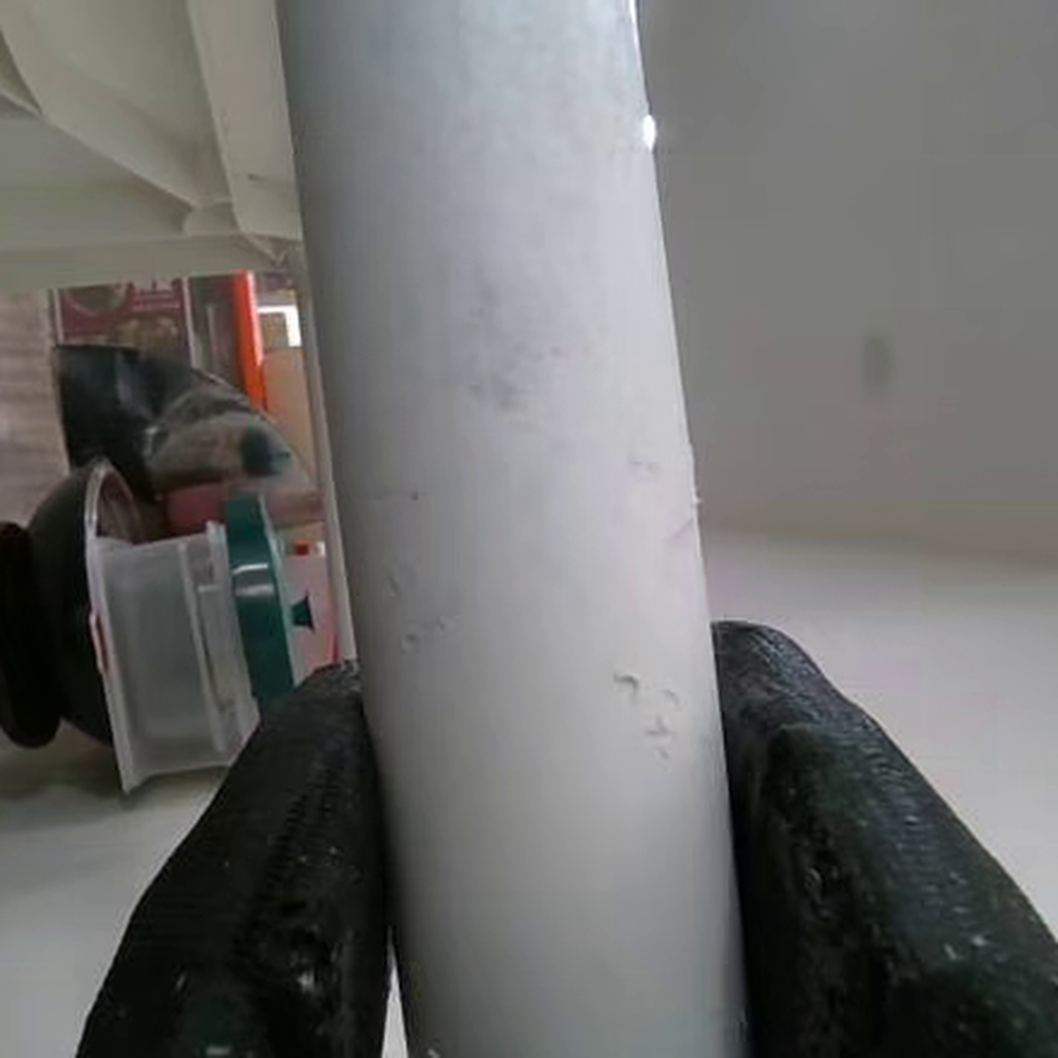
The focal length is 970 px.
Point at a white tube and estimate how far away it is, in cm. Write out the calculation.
Location: (477, 186)
Edges: (355, 595), (699, 553)
Size in the image = √((699 - 355)² + (595 - 553)²) = 347 px
True size ≈ 2.6 cm
Depth = focal length · true size / size in the image = 970 · 2.6 / 347 = 7.3 cm
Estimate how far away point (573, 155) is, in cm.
6.7
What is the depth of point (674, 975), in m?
0.070
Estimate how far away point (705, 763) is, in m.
0.070
